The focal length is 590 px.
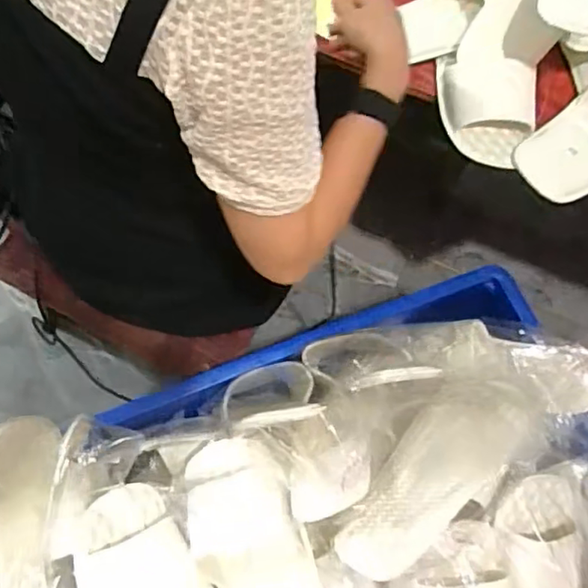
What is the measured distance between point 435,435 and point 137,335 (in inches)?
18.06

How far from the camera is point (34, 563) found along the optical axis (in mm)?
531

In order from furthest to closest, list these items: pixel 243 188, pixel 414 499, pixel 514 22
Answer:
pixel 514 22 > pixel 414 499 > pixel 243 188

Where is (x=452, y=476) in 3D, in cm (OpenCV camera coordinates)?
(13.4, 15.7, 53.3)

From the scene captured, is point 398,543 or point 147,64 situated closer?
point 147,64

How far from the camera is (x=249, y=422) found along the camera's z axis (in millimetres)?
547

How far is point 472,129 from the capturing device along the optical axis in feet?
2.245

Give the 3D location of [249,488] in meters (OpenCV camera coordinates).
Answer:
(-0.045, 0.184, 0.563)

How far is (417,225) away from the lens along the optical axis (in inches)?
53.38

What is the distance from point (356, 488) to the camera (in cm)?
49.7

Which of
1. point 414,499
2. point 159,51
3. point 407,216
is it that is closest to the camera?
point 159,51

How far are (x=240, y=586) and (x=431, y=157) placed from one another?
0.933 m

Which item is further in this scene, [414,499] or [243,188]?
[414,499]

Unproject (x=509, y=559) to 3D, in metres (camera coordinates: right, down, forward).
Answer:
(0.182, 0.226, 0.535)

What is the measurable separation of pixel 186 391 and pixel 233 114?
368 mm

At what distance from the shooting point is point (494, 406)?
59.3cm

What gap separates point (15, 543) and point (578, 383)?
0.611m

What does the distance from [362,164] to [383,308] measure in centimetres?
22.6

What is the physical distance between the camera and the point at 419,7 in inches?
29.06

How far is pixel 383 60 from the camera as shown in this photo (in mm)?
542

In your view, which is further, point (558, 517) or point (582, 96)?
point (582, 96)

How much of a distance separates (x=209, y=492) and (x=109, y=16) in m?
0.425

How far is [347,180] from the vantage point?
55.2 cm
